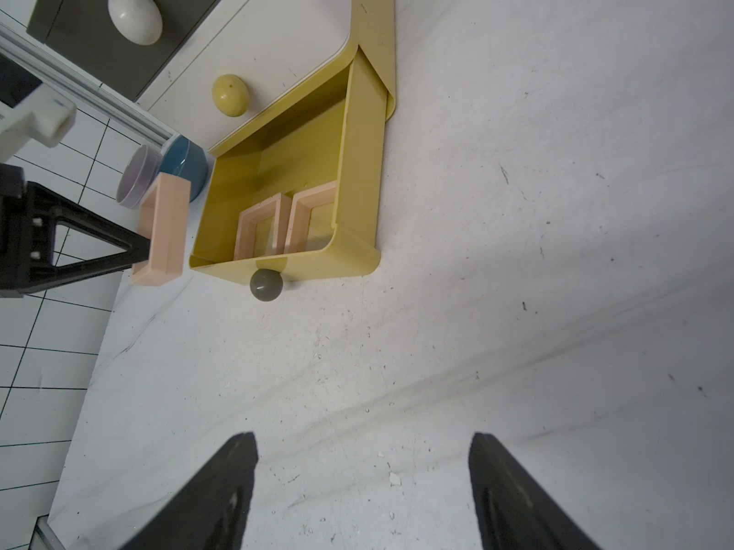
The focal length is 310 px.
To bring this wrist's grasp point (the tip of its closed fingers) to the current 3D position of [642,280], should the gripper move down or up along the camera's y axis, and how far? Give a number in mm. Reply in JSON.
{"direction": "up", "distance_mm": 48}

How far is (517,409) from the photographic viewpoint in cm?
17.0

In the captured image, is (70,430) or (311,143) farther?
(70,430)

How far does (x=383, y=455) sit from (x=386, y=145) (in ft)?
0.781

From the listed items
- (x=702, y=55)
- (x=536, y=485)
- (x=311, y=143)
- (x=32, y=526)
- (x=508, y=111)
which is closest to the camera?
(x=536, y=485)

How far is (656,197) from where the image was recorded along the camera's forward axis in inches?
6.39

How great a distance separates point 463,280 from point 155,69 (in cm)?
28.5

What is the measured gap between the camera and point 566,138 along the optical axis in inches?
7.73

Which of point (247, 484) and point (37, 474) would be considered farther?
point (37, 474)

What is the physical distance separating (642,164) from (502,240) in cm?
7.8

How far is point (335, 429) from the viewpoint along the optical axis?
231 mm

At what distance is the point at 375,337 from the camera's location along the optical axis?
234mm

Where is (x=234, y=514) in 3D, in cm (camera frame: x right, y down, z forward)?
(-3.5, 5.9, 8.1)

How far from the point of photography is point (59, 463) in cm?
52.6

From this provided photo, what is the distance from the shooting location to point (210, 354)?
1.151ft

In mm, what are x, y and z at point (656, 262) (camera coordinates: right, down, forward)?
(144, -6, 155)

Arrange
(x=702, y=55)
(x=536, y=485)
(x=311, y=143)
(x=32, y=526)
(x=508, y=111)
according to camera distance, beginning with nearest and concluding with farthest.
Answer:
1. (x=536, y=485)
2. (x=702, y=55)
3. (x=508, y=111)
4. (x=311, y=143)
5. (x=32, y=526)

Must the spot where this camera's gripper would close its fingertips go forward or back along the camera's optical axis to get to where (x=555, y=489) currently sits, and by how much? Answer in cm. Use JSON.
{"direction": "forward", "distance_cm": 5.7}

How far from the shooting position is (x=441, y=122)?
0.257 meters

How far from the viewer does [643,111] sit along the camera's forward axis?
0.176m

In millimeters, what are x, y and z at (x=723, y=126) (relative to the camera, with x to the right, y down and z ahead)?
(177, -69, 155)

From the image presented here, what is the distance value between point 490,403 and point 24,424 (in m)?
0.729

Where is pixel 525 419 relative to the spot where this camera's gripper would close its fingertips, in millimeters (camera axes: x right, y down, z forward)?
(86, 22, 72)

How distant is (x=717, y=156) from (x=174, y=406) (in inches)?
19.47

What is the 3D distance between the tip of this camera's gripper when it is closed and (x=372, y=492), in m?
0.135

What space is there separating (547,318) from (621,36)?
0.173 meters
